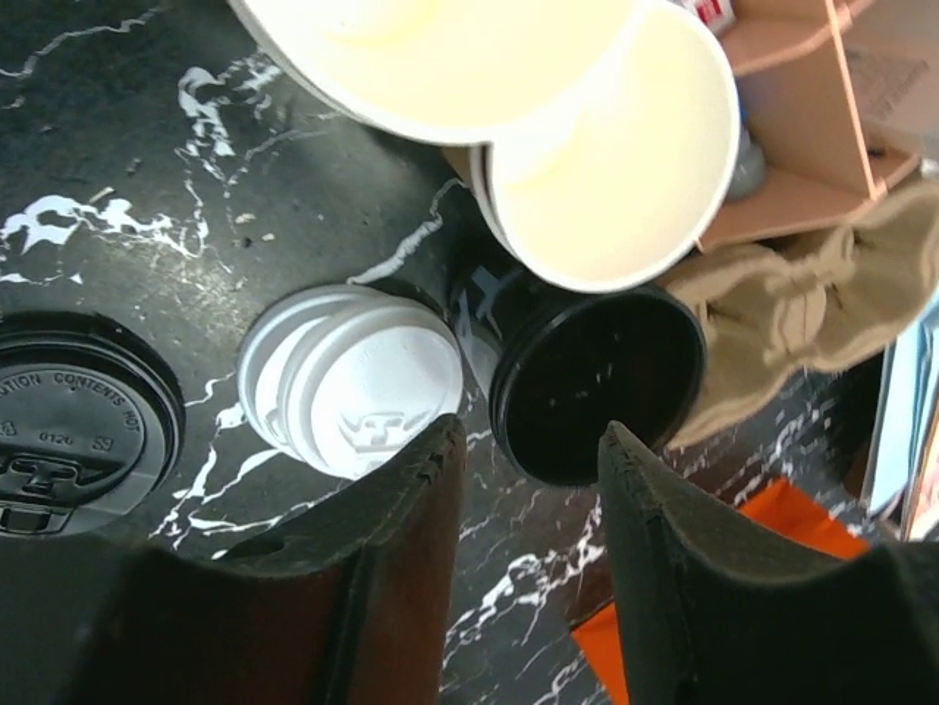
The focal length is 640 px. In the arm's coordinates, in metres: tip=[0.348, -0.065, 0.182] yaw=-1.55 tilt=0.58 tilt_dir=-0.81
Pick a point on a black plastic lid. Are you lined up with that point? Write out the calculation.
Black plastic lid: at (55, 400)
Going straight down, the gripper lands at: (370, 238)
Offset right in the picture ≈ -0.129 m
Offset up in the picture ≈ -0.039 m
Picture right, in the arm's axes = (cos(yaw), sin(yaw)) = (cos(-1.55), sin(-1.55)) = (0.021, -1.000)
Picture up, in the arm's axes = (-sin(yaw), cos(yaw)) = (1.000, 0.021)
Move = offset right * picture right + offset up * picture up = -0.129 * (0.021, -1.000) + (-0.039) * (1.000, 0.021) = (-0.042, 0.128) m
Goal = tip + move = (0.348, -0.065) + (-0.042, 0.128) = (0.306, 0.063) m
Distance to move = sqrt((-0.042)^2 + 0.128^2) = 0.135 m
Lined up (within 0.02 m)? 0.135 >= 0.02, so no
